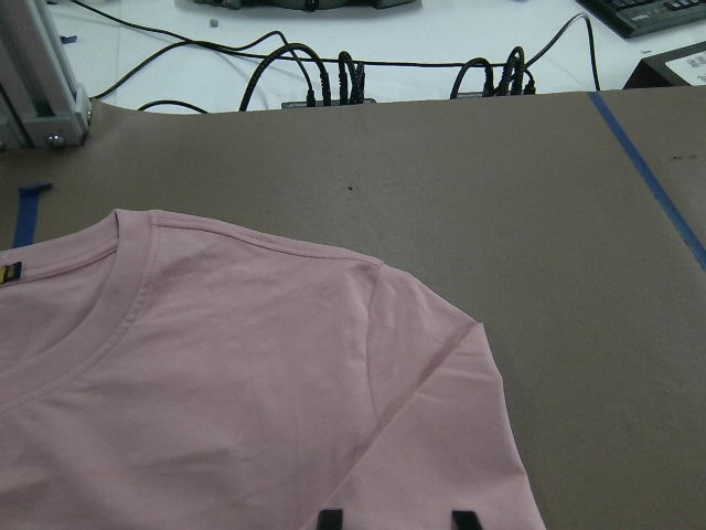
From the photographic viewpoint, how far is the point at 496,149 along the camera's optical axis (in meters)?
0.362

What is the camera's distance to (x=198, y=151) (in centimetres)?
32.8

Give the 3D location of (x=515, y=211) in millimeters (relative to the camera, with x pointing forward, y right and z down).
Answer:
(331, 105, -34)

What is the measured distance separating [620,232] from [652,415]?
12.2cm

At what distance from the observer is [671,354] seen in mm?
283

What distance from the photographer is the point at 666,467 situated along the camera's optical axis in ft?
0.810

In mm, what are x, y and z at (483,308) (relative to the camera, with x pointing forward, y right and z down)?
(287, 73, 25)

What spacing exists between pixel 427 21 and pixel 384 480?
578 millimetres

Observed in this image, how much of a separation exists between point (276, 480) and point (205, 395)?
0.170 ft

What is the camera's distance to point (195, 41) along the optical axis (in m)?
0.562

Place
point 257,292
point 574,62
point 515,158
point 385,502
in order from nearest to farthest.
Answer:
point 385,502, point 257,292, point 515,158, point 574,62

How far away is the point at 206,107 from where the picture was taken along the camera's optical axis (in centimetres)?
50.6

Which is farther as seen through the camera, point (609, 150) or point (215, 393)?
point (609, 150)

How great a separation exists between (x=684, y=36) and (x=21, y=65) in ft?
2.522

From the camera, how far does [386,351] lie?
0.863 ft

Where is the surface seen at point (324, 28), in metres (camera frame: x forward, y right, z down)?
(0.606, -0.035, -0.279)

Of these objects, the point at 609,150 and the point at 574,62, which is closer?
the point at 609,150

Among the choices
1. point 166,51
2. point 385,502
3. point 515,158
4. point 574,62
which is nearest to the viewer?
point 385,502

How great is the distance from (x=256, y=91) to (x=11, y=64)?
284 mm

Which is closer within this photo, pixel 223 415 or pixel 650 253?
pixel 223 415

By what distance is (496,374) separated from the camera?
261 millimetres

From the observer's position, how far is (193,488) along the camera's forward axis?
0.717 feet

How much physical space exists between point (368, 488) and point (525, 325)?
4.91 inches
